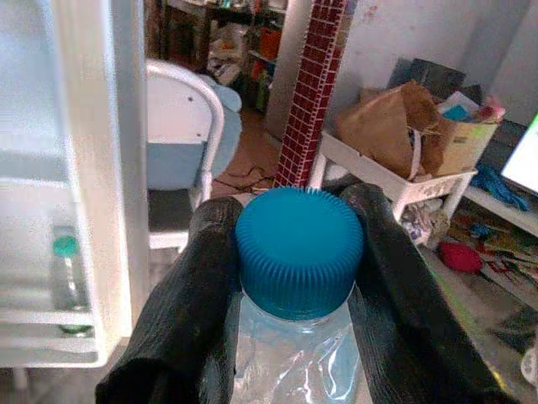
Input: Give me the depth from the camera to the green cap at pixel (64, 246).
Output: Around 18.2 inches.
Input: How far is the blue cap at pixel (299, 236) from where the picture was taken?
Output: Around 3.0 inches.
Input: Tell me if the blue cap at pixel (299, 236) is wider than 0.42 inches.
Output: Yes.
